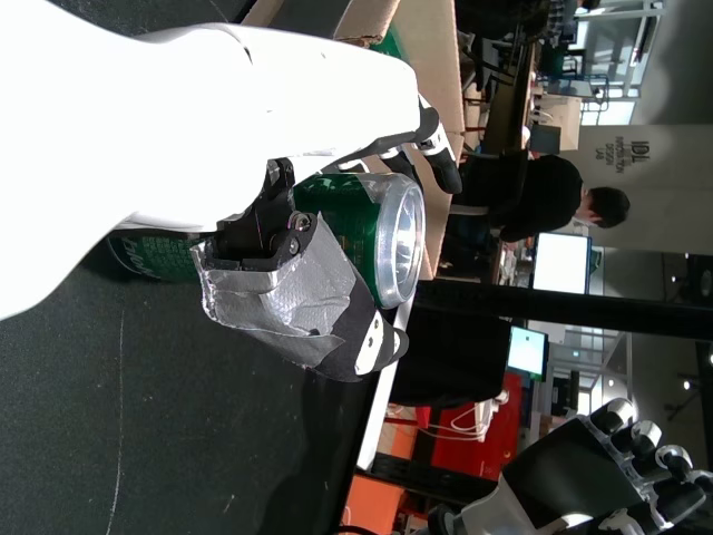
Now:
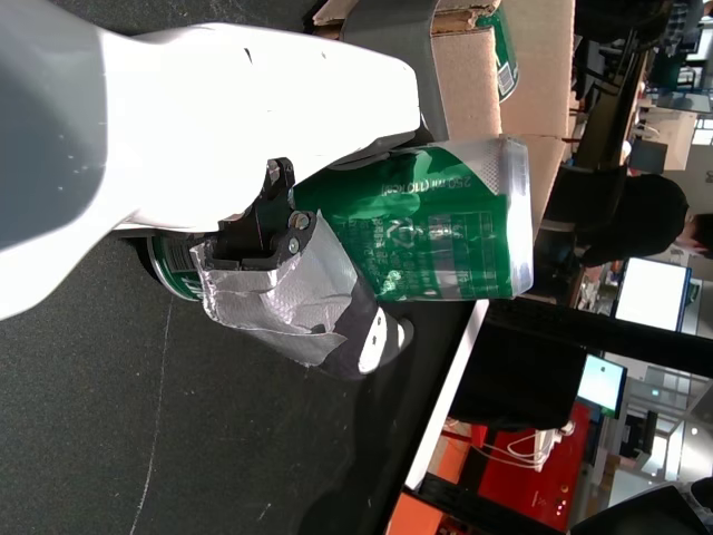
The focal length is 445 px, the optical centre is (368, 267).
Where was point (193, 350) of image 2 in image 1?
[147, 358]
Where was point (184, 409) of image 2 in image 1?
[144, 414]
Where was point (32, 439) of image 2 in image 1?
[6, 456]
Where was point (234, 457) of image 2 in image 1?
[195, 455]
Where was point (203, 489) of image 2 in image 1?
[170, 488]
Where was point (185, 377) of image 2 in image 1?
[142, 384]
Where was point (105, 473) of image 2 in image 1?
[77, 481]
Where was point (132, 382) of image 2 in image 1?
[94, 394]
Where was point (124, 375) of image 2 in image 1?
[86, 387]
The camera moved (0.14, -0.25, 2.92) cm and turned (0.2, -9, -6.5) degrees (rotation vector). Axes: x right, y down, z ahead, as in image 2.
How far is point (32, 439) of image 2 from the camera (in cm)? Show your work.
Match in image 1: (6, 456)
Lens distortion: small
With the camera's turn undone = (6, 456) rotated by (-0.2, 9, 6.5) degrees = (93, 404)
Shift in x = 93 - 32 = 61 px
Pixels from centre = 93 - 368 = -275 px
Depth = (focal length × move right - pixels from centre × move ahead) / shift = (445 × 0.14 - (-275) × 2.92) / 61 = (62.3 - (-803)) / 61 = 865.3 / 61 = 14.2 cm
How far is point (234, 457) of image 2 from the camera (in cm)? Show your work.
Match in image 1: (195, 455)
Lens distortion: small
With the camera's turn undone = (195, 455) rotated by (-0.2, 9, 6.5) degrees = (252, 431)
Shift in y = 431 - 457 = -26 px
Pixels from centre = 431 - 267 = 164 px
Depth = (focal length × move down - pixels from centre × move ahead) / shift = (445 × (-0.25) - 164 × 2.92) / (-26) = (-111.25 - 478.88) / (-26) = -590.13 / (-26) = 22.7 cm
